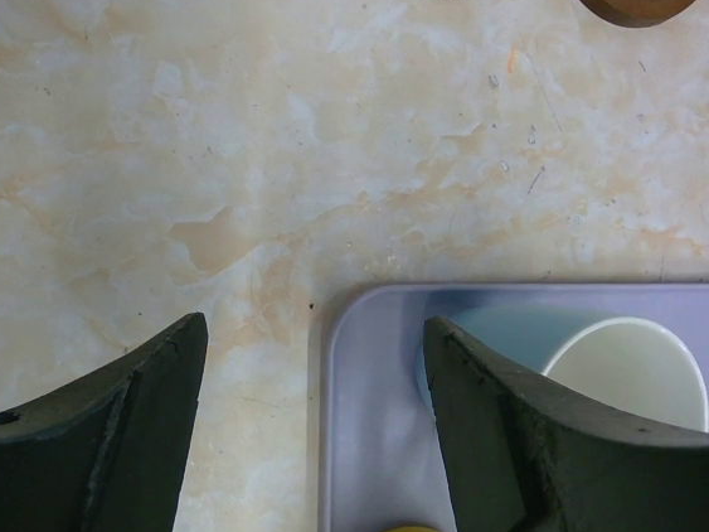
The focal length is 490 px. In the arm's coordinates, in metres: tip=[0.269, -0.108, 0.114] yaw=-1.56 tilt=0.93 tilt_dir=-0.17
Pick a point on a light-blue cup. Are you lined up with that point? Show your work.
Light-blue cup: at (629, 364)
Spot straight below the gripper: (271, 310)
Gap right in the image: about 0.135 m
Gap up in the image: about -0.019 m
Image right, in the arm's axes = (cos(yaw), sin(yaw)) = (cos(-1.56), sin(-1.56)) = (0.011, -1.000)
Image up, in the arm's axes = (-sin(yaw), cos(yaw)) = (1.000, 0.011)
Move = gap right * image right + gap up * image up = 0.135 * (0.011, -1.000) + (-0.019) * (1.000, 0.011) = (-0.018, -0.135) m
Target = tip + move = (0.269, -0.108) + (-0.018, -0.135) = (0.251, -0.243) m
Distance to move = sqrt((-0.018)^2 + (-0.135)^2) = 0.136 m
Lined up (within 0.02 m)? 0.136 >= 0.02, so no
